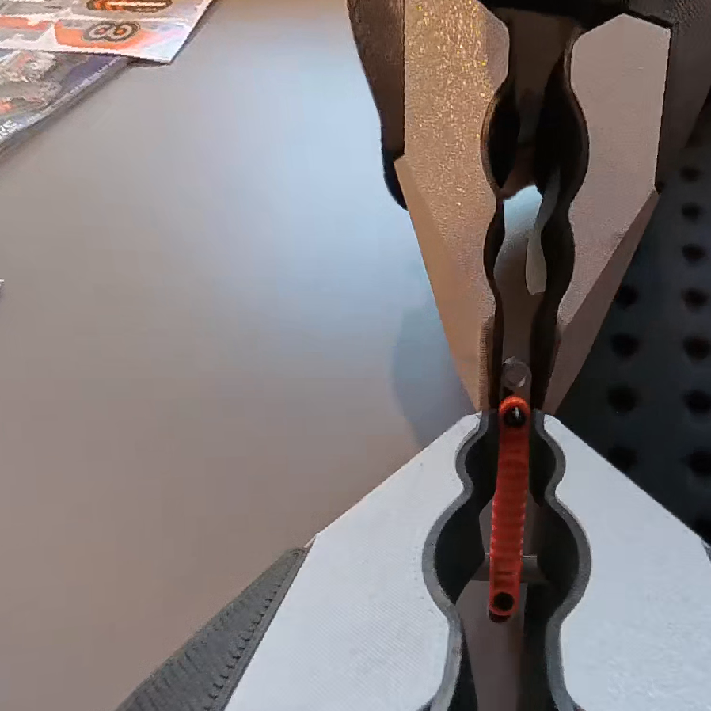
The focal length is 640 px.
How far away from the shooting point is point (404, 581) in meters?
0.086

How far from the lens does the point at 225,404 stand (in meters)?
0.254

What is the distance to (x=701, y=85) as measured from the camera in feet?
0.526

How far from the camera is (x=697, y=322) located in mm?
196

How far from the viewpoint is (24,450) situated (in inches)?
10.33

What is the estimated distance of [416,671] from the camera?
71 mm

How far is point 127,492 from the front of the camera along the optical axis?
23.8 cm

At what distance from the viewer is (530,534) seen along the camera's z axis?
0.590 feet

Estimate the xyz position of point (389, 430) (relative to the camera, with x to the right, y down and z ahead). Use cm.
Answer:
(1.3, 2.9, 22.6)

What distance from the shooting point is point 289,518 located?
0.215m
